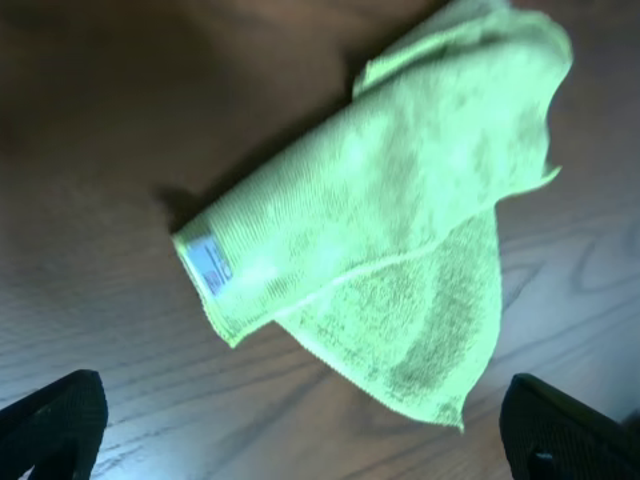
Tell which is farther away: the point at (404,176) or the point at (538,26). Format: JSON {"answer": "point at (538,26)"}
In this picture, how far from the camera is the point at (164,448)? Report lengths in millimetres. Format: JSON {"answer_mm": 197}
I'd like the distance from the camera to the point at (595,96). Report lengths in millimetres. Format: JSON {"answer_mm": 379}
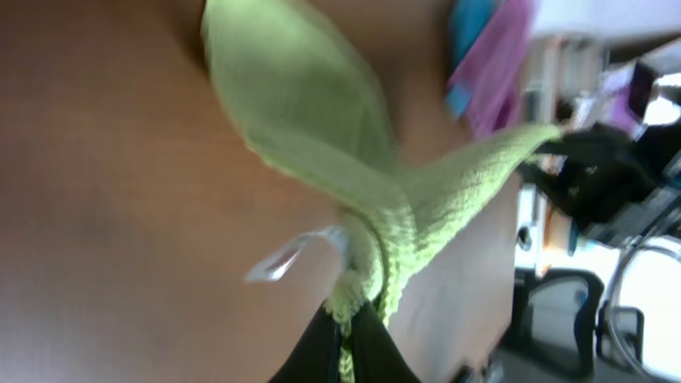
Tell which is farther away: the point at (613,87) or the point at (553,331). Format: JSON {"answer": "point at (553,331)"}
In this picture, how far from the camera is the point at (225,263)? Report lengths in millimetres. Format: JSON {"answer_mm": 247}
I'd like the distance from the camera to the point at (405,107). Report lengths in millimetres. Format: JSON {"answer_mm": 423}
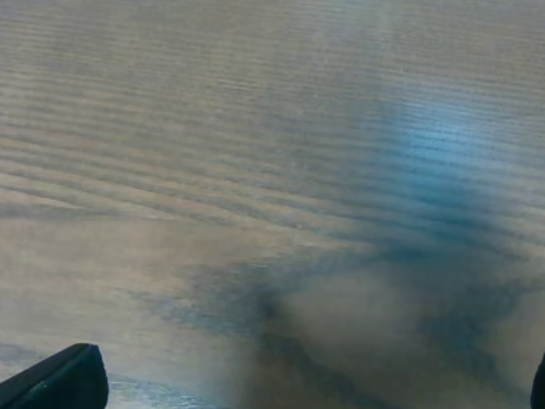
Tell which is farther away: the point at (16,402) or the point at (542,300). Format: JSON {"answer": "point at (542,300)"}
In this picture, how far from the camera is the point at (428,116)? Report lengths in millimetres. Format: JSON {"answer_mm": 231}
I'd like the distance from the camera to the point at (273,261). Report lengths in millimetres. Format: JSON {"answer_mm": 207}
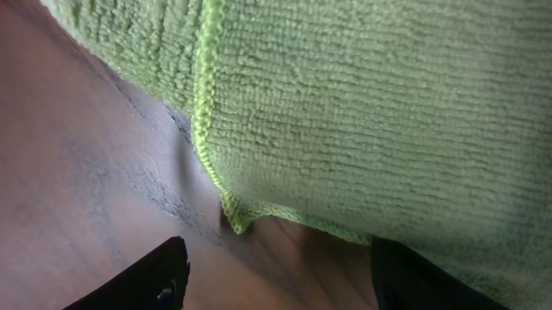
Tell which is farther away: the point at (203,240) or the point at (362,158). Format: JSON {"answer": "point at (203,240)"}
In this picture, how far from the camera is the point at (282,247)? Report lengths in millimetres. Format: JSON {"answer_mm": 105}
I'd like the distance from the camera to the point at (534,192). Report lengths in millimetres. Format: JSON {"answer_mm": 67}
